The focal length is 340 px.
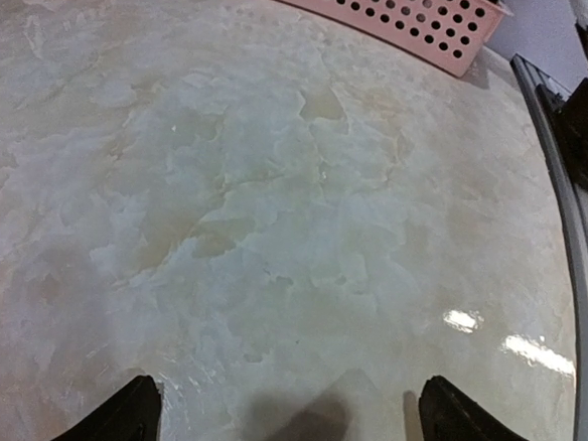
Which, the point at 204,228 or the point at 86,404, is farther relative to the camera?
the point at 204,228

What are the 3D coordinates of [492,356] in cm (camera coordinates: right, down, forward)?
(9.0, 6.1, 12.8)

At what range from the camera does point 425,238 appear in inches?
6.23

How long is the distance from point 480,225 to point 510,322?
58 mm

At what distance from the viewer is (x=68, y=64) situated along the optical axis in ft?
0.597

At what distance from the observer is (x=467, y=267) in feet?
0.504

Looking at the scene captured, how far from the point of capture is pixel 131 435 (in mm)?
72

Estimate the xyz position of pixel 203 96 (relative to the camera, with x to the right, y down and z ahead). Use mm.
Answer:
(-52, -72, 184)

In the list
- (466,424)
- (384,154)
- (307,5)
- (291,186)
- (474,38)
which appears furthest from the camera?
(307,5)

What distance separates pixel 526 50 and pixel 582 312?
46.2 centimetres

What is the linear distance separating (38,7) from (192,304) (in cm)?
34.9

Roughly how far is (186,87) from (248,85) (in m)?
0.038

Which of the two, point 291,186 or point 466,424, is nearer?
point 466,424

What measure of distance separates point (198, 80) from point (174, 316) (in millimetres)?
146

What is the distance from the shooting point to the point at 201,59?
0.680ft

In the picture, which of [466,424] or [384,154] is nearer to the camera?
[466,424]

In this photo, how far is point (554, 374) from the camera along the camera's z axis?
0.419 ft

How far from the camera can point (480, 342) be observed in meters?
0.131

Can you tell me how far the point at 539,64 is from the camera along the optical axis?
42.3cm

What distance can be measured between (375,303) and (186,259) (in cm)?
7.6

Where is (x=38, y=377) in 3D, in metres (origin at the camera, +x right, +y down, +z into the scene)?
(-0.088, 0.054, 0.087)

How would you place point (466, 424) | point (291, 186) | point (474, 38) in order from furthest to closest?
point (474, 38)
point (291, 186)
point (466, 424)

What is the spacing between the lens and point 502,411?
11.4 cm
